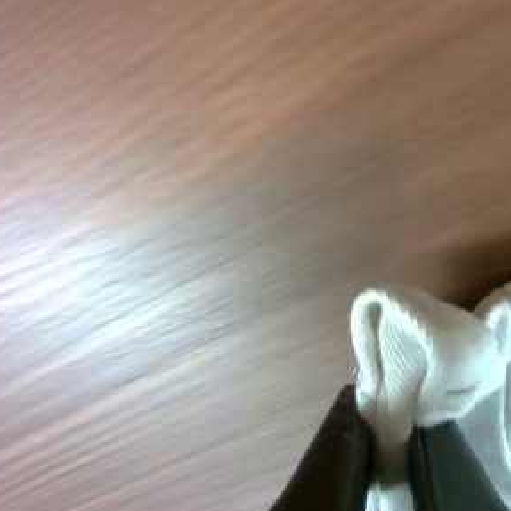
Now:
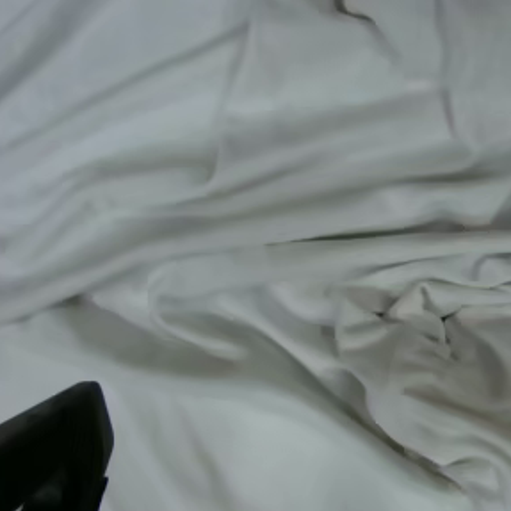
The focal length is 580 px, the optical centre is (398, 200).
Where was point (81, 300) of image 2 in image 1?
out of view
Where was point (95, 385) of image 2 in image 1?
on the gripper
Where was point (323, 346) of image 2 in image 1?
out of view
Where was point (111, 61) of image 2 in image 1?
out of view
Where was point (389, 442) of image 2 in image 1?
out of view
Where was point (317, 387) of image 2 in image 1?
out of view
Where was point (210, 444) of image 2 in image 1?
out of view
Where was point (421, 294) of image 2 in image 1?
out of view
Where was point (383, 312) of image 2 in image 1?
out of view
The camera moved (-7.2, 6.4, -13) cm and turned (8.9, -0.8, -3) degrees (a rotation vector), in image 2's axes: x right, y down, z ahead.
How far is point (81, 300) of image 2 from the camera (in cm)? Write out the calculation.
In image 1: out of view, so can't triangulate
Estimated depth ~ 26.9 cm
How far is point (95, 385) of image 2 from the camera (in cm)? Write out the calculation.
In image 1: it moves with the camera, so can't triangulate
Estimated depth ~ 9.3 cm
